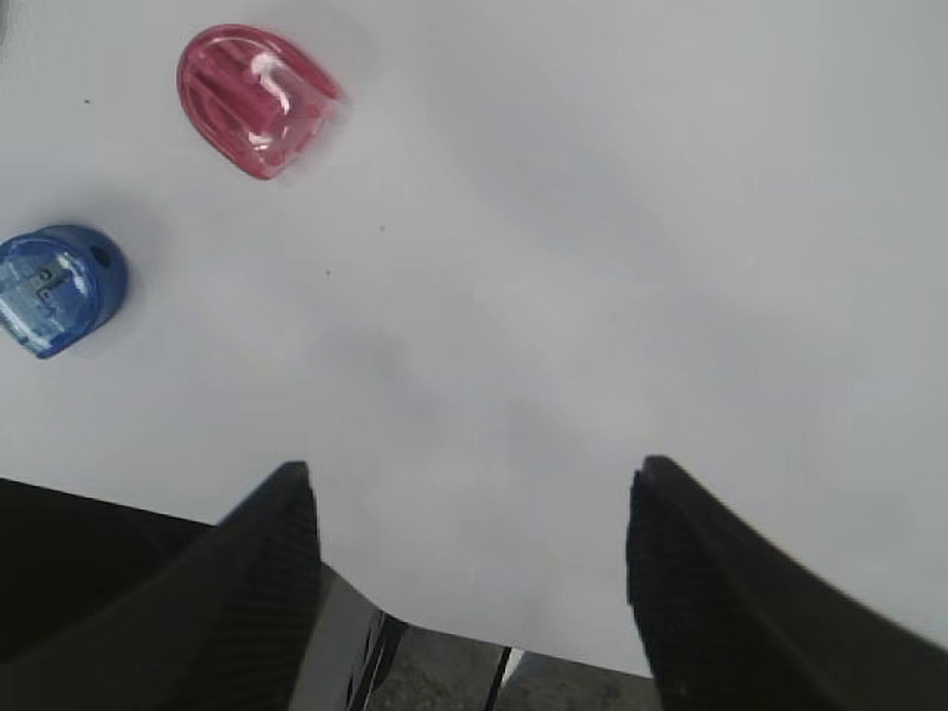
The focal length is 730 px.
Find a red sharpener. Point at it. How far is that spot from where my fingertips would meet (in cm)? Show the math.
Where the fingertips would meet: pixel (470, 480), depth: about 12.1 cm
Red sharpener: pixel (254, 99), depth: about 21.2 cm
Ahead = object depth - fingertip depth = 21.2 - 12.1 = 9.1 cm
Right of the fingertips: about -6.4 cm
Down from the fingertips: about -9.2 cm
Distance = sqrt(ahead^2 + right^2 + down^2) = sqrt(9.1^2 + (-6.4)^2 + (-9.2)^2) = 14.4 cm
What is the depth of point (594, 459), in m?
0.263
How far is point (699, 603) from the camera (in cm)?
8.9
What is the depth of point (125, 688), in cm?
6.0
